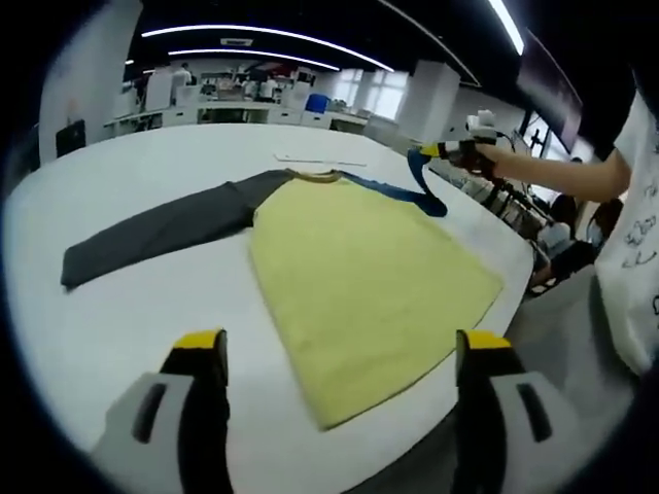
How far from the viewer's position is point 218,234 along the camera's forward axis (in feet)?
0.809

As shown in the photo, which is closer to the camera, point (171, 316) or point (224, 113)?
point (171, 316)

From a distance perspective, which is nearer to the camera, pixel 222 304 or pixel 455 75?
pixel 222 304

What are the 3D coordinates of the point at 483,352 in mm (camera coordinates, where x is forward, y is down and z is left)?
(75, 51, -66)

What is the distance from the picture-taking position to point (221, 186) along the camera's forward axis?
0.336 metres

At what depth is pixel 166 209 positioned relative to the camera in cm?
24.9

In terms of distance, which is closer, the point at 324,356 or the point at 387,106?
the point at 324,356

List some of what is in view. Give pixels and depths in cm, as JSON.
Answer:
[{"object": "garment", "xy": [360, 273], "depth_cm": 25.6}, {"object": "blue sleeve", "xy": [429, 203], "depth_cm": 52.5}]

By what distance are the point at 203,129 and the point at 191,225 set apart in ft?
2.402

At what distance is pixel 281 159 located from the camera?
20.64 inches

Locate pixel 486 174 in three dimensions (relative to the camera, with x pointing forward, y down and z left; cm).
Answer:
(38.3, -14.8, -32.2)

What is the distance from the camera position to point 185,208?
0.264 metres

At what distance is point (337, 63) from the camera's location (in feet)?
17.113

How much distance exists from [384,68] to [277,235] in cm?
670.7

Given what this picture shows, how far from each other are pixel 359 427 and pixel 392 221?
0.328 meters

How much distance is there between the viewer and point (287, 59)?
4.537 m

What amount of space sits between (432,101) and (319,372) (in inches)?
192.22

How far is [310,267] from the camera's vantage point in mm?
243
